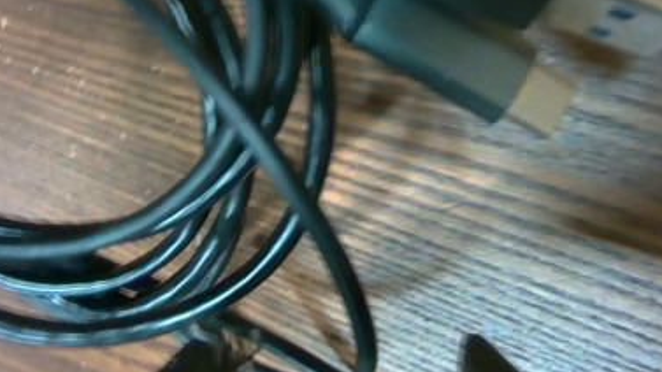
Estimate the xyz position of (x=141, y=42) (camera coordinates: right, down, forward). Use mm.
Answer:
(-53, -40, 159)

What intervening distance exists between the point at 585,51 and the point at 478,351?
0.06 meters

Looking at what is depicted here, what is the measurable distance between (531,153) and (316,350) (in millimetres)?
79

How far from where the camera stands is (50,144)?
190 millimetres

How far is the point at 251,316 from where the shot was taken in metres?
0.16

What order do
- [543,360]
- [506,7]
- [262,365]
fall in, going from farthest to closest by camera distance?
[262,365]
[543,360]
[506,7]

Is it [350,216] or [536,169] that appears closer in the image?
[536,169]

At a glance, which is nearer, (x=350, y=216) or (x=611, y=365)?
(x=611, y=365)

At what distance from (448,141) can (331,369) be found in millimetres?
71

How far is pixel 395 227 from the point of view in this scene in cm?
13.4

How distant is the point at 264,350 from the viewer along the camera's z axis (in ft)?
0.54

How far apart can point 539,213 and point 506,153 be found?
1.4 cm

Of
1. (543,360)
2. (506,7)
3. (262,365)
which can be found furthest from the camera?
(262,365)

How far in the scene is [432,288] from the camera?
0.13 m

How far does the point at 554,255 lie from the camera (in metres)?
0.12

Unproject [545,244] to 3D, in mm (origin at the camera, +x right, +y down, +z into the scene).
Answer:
(45, 12, 117)

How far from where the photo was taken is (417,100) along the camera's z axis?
0.12 m

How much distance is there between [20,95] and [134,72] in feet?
0.18

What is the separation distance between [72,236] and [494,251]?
3.35 inches

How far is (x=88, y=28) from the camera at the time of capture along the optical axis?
0.17 m

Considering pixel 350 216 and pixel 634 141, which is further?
pixel 350 216

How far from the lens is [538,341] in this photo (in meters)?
0.12

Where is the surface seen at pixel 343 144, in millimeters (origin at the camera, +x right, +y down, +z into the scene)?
(3, -10, 135)
